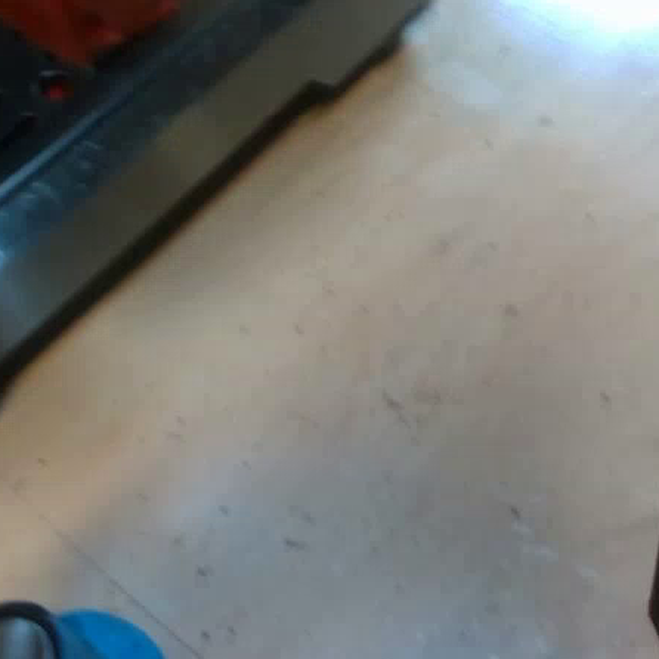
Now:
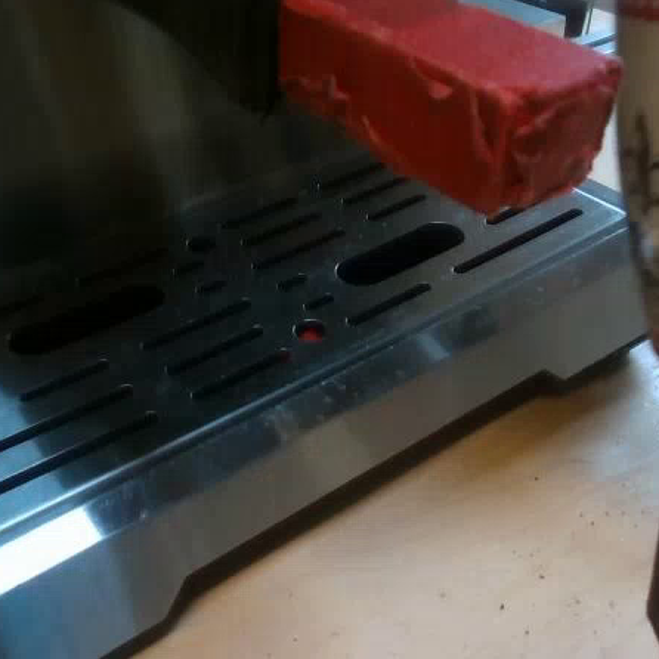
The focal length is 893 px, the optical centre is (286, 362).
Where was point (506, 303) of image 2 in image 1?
[259, 16]
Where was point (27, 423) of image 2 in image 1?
out of view
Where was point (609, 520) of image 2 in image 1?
[389, 223]
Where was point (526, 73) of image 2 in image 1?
out of view
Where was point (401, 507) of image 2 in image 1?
[194, 250]
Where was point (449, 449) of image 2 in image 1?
[234, 180]
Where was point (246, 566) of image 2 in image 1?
[50, 341]
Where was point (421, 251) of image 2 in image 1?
out of view
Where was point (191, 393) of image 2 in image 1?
out of view
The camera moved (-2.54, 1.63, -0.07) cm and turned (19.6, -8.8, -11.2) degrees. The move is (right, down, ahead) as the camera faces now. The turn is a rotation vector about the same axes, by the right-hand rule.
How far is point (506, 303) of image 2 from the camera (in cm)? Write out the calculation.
Match in image 1: (259, 16)
Lens distortion: small
With the camera's turn undone = (259, 16) rotated by (-19.6, 8.8, 11.2) degrees = (430, 348)
Parallax in x = 430 − 506 = -76 px
Pixels from centre = 430 − 286 = 144 px
Depth = (focal length × move right − pixels from centre × move ahead) / parallax = (893 × (-2.54) − 144 × (-0.07)) / (-76) = (-2268.22 − (-10.08)) / (-76) = -2258.14 / (-76) = 29.7 cm
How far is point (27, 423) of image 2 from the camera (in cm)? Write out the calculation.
Match in image 1: out of view, so can't triangulate
Estimated depth ≈ 26.0 cm
